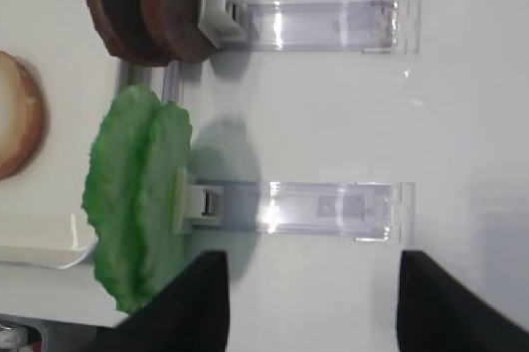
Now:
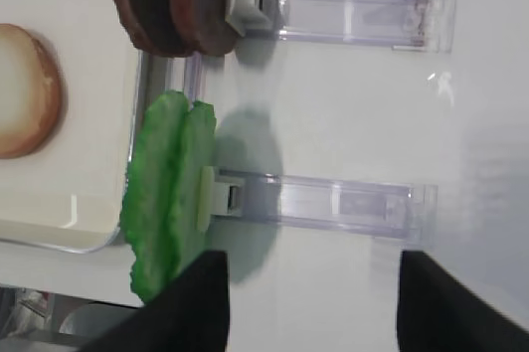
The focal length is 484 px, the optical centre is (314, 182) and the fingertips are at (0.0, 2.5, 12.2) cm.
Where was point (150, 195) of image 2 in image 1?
[114, 180]
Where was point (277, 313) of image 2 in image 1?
[260, 325]
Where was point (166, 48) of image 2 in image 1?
[141, 54]
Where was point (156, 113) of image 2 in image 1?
[123, 102]
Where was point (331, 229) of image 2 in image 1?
[310, 233]
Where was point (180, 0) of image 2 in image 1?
[150, 1]
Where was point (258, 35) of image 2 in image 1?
[232, 47]
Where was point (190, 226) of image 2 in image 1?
[162, 224]
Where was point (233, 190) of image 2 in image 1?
[209, 195]
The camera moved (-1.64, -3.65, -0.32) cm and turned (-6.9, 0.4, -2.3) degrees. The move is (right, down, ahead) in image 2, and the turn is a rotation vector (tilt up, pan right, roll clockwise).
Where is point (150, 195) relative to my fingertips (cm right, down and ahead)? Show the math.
Same point in image 1: (114, 180)
Lens distortion: small
Without the rotation = (114, 180) rotated by (6.9, -0.4, 2.3) degrees = (110, 113)
Shift in y = 113 - 195 = -82 px
Pixels from centre = 113 - 182 = -69 px
Depth = (focal length × move down - pixels from centre × move ahead) / shift = (484 × (-3.65) - (-69) × (-0.32)) / (-82) = (-1766.6 - 22.08) / (-82) = -1788.68 / (-82) = 21.8 cm
Right of the camera = (x - centre x) × depth / focal length = (150 - 314) × 21.8 / 484 = -7.4 cm
Down from the camera = (y - centre y) × depth / focal length = (195 - 182) × 21.8 / 484 = 0.6 cm
Offset = (right, down, depth) - fingertips = (-7.4, 0.6, 21.8) - (0.0, 2.5, 12.2) = (-7.4, -1.9, 9.6) cm
Between the fingers? no
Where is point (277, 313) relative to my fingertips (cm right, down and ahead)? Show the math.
Same point in image 1: (260, 325)
Lens distortion: small
Without the rotation = (260, 325) rotated by (6.9, -0.4, 2.3) degrees = (254, 261)
Shift in y = 261 - 313 = -52 px
Pixels from centre = 261 - 182 = 79 px
Depth = (focal length × move down - pixels from centre × move ahead) / shift = (484 × (-3.65) - 79 × (-0.32)) / (-52) = (-1766.6 - (-25.28)) / (-52) = -1741.32 / (-52) = 33.5 cm
Right of the camera = (x - centre x) × depth / focal length = (277 - 314) × 33.5 / 484 = -2.6 cm
Down from the camera = (y - centre y) × depth / focal length = (313 - 182) × 33.5 / 484 = 9.1 cm
Offset = (right, down, depth) - fingertips = (-2.6, 9.1, 33.5) - (0.0, 2.5, 12.2) = (-2.6, 6.6, 21.3) cm
Between the fingers? no
